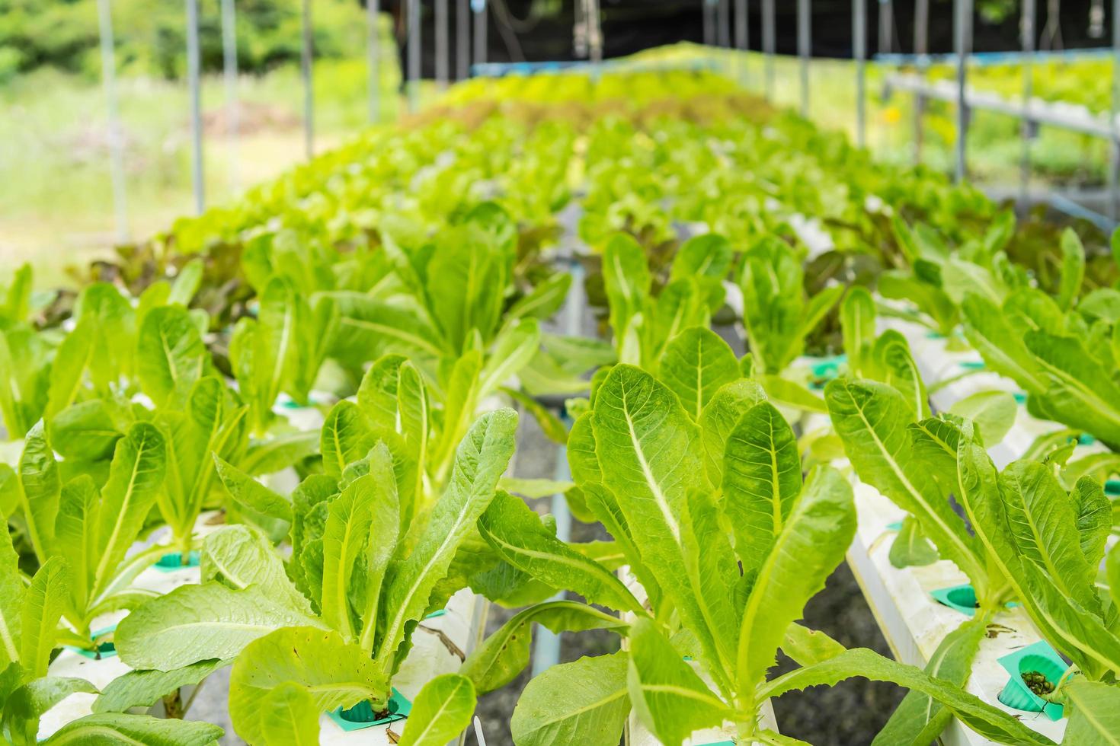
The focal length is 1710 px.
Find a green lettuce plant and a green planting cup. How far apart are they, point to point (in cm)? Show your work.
Green lettuce plant: at (92, 522), depth ≈ 115.2 cm
Green planting cup: at (960, 598), depth ≈ 117.3 cm
Difference in the image plane ≈ 59.3 cm
Depth difference = 117.3 - 115.2 = 2.1 cm
Distance = √(difference in the image plane² + depth difference²) = √(59.3² + 2.1²) = 59.3 cm
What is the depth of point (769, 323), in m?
1.63
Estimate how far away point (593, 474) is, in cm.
107.8
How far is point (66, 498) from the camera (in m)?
1.13
